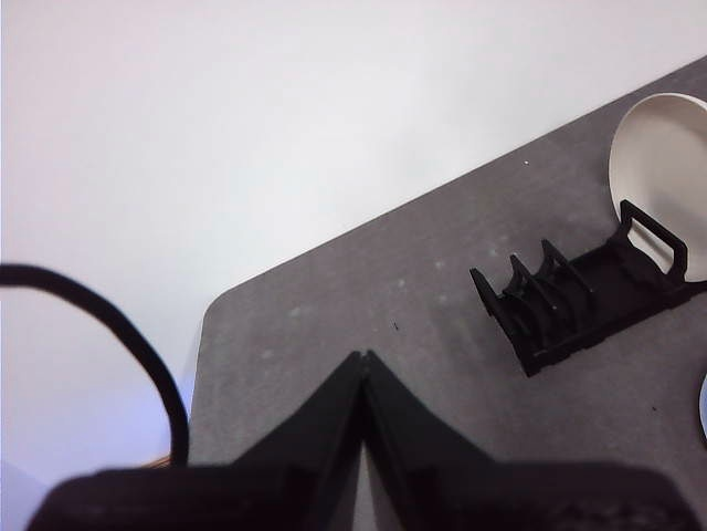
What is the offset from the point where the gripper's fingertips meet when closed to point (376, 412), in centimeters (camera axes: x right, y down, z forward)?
(0.2, 0.0, -2.3)

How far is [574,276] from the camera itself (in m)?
0.547

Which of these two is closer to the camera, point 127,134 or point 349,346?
point 349,346

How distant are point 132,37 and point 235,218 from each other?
319 mm

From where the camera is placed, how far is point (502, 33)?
771 millimetres

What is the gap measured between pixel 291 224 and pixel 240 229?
0.092m

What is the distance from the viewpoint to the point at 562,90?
2.756 feet

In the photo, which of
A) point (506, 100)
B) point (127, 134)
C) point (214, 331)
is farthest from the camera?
point (214, 331)

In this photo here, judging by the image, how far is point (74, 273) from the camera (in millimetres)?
921

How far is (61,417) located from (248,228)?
67.0 cm

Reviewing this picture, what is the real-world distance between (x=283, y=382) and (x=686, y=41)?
2.768 feet

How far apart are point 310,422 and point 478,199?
78.3cm

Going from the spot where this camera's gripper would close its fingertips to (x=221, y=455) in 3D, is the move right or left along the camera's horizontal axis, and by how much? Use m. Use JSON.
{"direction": "left", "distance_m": 0.193}

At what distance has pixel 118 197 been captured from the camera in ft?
2.763

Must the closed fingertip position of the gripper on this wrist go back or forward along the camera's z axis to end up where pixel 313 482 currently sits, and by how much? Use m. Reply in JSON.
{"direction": "back", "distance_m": 0.053}

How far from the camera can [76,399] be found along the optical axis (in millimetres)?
1117

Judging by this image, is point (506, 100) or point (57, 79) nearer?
point (57, 79)

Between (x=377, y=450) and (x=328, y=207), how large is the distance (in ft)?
2.705

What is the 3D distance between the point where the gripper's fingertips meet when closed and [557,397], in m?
0.479

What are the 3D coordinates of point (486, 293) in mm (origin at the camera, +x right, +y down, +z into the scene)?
(151, 33, 605)

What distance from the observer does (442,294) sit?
720 mm

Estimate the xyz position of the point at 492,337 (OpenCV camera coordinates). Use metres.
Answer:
(0.164, 0.090, 0.631)

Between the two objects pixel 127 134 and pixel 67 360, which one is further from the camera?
pixel 67 360

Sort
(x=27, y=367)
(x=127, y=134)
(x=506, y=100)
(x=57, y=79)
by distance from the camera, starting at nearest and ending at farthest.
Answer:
(x=57, y=79), (x=127, y=134), (x=506, y=100), (x=27, y=367)

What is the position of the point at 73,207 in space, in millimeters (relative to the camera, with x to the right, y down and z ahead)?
(-481, -98, 842)

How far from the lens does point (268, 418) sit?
0.699m

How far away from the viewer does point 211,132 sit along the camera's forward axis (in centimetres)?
79.9
